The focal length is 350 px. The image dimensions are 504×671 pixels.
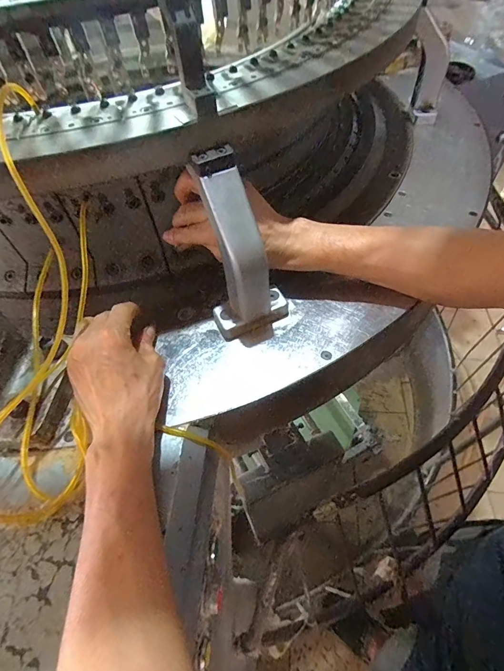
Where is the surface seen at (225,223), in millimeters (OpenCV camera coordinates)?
(-23, -98, 309)

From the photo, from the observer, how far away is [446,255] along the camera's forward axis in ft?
1.173

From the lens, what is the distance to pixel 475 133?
606 millimetres

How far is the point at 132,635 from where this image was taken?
0.691 ft

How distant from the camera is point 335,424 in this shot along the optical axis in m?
1.271

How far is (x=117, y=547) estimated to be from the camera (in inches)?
9.41

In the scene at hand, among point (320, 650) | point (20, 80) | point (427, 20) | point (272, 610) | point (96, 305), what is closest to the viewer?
point (20, 80)

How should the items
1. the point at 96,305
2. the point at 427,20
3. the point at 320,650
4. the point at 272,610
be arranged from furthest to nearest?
the point at 320,650, the point at 272,610, the point at 427,20, the point at 96,305

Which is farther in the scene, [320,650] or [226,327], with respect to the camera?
[320,650]

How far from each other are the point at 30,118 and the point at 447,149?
58.9 cm

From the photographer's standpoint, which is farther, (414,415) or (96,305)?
(414,415)

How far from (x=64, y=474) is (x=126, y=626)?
0.150 m

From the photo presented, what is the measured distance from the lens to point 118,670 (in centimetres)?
19.8

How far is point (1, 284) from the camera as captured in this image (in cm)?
43.8

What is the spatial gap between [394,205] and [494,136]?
2.276 ft

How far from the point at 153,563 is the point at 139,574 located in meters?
0.015

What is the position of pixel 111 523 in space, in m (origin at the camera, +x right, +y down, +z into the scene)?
(-0.099, 0.132, 0.249)

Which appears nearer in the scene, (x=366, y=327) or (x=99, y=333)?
(x=99, y=333)

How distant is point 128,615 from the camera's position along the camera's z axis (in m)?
0.216

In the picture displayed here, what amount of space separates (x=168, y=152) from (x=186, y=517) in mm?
311

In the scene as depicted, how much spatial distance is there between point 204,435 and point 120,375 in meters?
0.098

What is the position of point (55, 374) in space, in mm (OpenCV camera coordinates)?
(-196, 39, 354)

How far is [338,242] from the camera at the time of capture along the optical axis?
0.375 m
